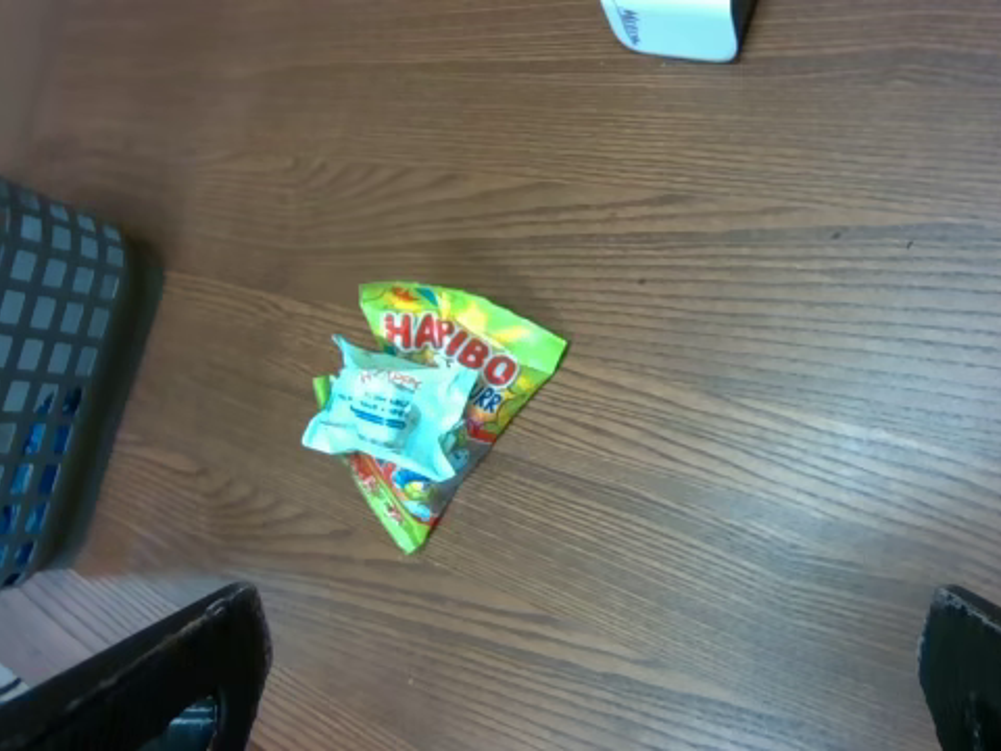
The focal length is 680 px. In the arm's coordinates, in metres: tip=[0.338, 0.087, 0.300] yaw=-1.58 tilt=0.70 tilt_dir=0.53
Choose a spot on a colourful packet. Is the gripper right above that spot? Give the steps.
Colourful packet: pixel (441, 326)
Spot straight below the gripper: (814, 513)
Error right in the picture ≈ -0.228 m
Error up in the picture ≈ 0.119 m
Picture right, in the arm's axes = (cos(yaw), sin(yaw)) = (cos(-1.58), sin(-1.58)) = (-0.009, -1.000)
Picture up, in the arm's axes = (-sin(yaw), cos(yaw)) = (1.000, -0.009)
Move = error right * picture right + error up * picture up = -0.228 * (-0.009, -1.000) + 0.119 * (1.000, -0.009) = (0.121, 0.227) m
New position = tip + move = (0.338, 0.087) + (0.121, 0.227) = (0.459, 0.314) m
Distance to move = sqrt(0.121^2 + 0.227^2) = 0.257 m
Lined up (within 0.02 m)? 0.257 >= 0.02, so no
